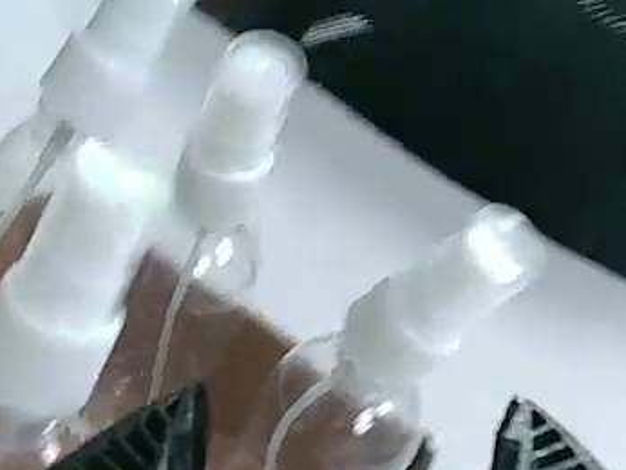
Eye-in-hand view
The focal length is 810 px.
I want to know how far the point at (85, 367) is from the camera.
=> 14.0 cm
Which one is deeper in the image, the point at (590, 333) or the point at (154, 319)?
=> the point at (590, 333)
Depth to the point at (388, 122), please.
=> 64.0 cm
Tell me the distance from the camera to the point at (239, 414).
=> 30.1 cm
Give me the direct distance from the point at (85, 367) to the point at (154, 319).
=> 9.2 cm
How far into the scene is the point at (319, 154), counting from the camera?
=> 52.1 cm
Say the depth of the point at (87, 78).
=> 20.2 cm
